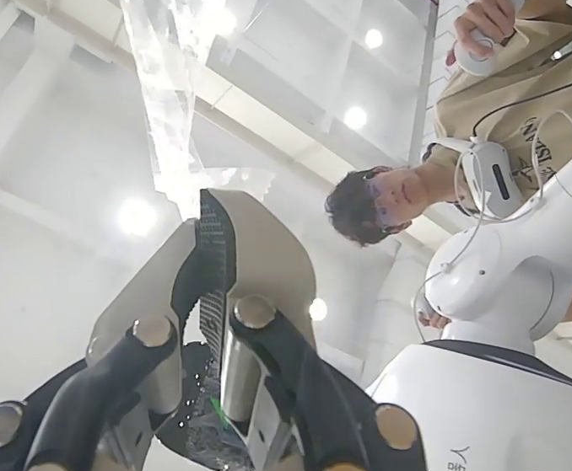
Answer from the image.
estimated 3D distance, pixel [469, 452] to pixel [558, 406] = 0.08 m
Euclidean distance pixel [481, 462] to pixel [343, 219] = 0.64 m
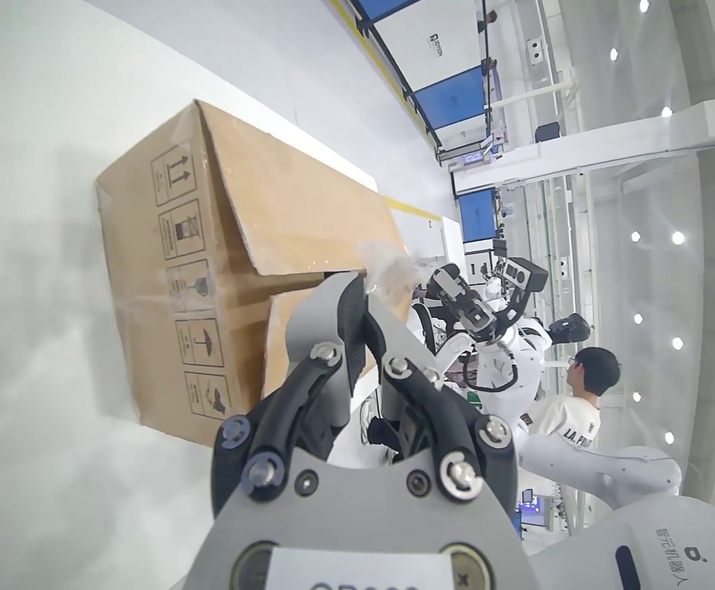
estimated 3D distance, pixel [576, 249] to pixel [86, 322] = 9.62 m
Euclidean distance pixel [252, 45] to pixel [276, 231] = 1.57 m
